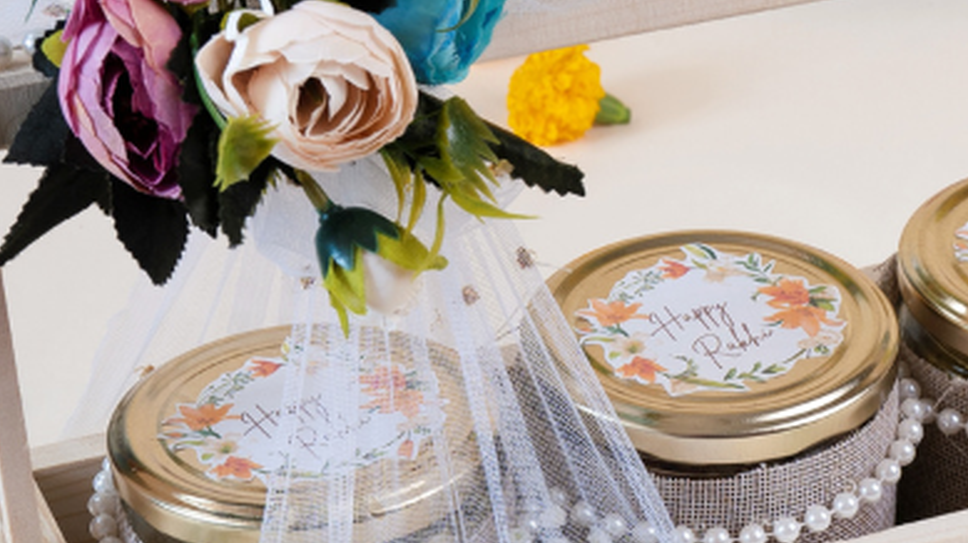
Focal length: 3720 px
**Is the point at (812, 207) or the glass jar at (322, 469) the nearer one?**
glass jar at (322, 469)

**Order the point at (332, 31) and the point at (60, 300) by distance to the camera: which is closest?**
point at (332, 31)

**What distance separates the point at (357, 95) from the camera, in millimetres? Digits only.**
646

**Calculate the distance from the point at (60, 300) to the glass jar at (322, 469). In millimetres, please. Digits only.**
241

